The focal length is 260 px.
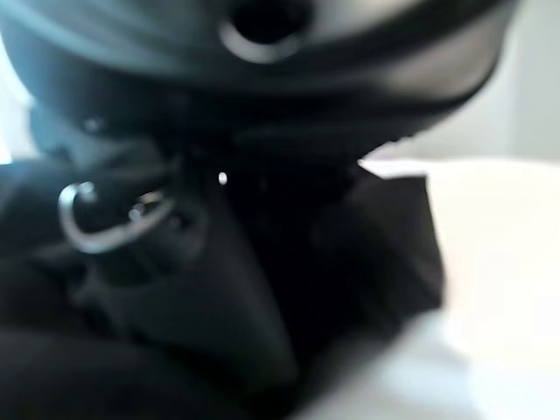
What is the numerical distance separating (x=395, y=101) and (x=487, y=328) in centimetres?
11.3

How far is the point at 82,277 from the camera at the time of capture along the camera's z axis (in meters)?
0.049

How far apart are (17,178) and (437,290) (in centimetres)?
11.6

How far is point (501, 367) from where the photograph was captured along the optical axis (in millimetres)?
99

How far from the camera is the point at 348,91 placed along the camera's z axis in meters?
0.044

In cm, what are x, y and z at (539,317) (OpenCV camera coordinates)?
(11.7, 4.4, 11.7)

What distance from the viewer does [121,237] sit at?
0.043 meters

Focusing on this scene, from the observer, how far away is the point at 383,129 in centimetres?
5.3

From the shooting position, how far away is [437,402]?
6.4 centimetres

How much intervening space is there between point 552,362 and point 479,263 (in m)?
0.048

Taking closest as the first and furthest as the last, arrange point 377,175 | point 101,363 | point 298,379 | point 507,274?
point 101,363, point 298,379, point 377,175, point 507,274

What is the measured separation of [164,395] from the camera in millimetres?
42

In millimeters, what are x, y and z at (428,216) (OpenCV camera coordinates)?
(54, -1, 96)

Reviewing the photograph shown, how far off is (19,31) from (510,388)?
0.161 metres

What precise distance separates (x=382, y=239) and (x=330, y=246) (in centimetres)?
2.0

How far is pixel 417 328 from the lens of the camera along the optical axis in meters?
0.079

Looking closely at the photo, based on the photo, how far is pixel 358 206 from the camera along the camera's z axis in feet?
0.260

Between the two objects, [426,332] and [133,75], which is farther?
[426,332]

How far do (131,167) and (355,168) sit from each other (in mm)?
60

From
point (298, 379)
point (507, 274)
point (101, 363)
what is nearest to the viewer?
point (101, 363)

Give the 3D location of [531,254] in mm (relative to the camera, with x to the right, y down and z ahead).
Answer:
(139, 19, 145)

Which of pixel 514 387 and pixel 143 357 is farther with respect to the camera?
pixel 514 387

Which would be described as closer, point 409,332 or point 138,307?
point 138,307
